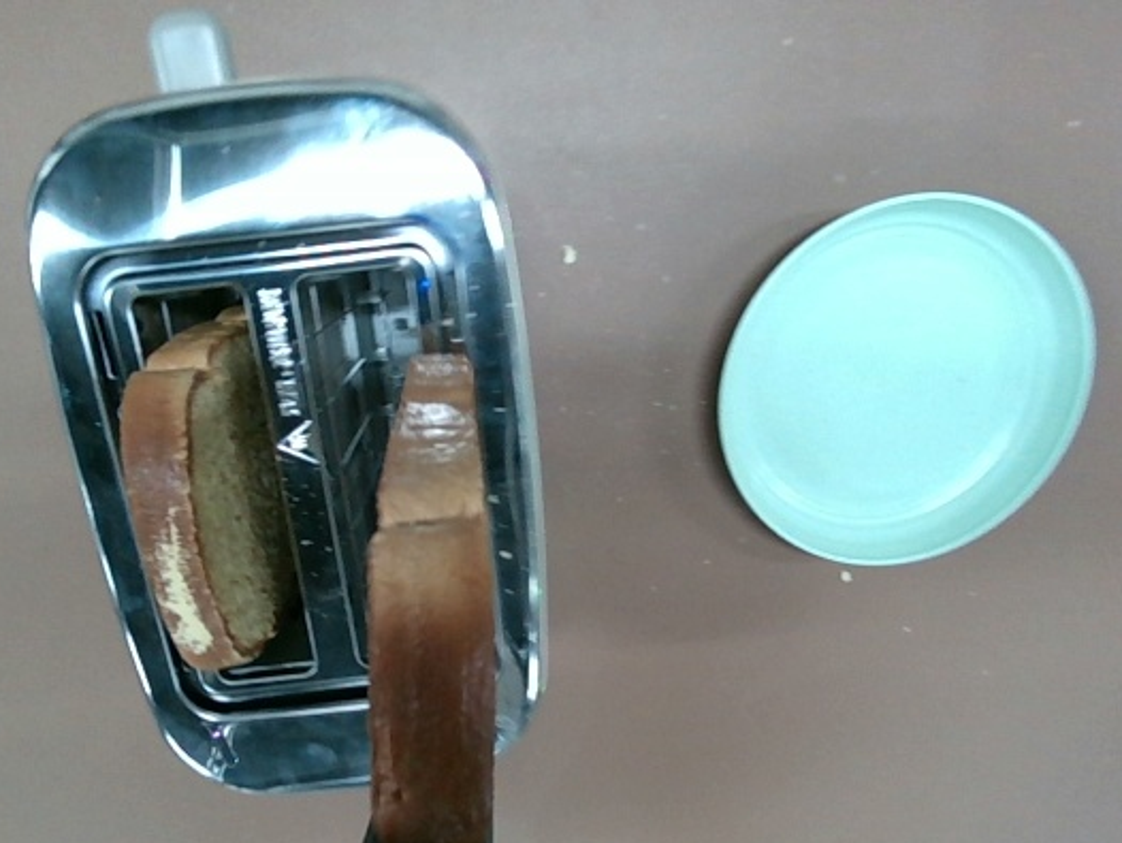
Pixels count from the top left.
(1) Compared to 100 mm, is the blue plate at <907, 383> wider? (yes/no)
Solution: yes
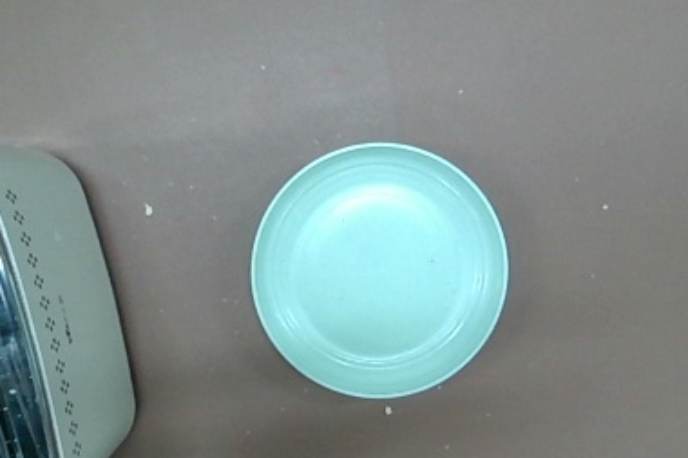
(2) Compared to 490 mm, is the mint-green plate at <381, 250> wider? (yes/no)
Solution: no
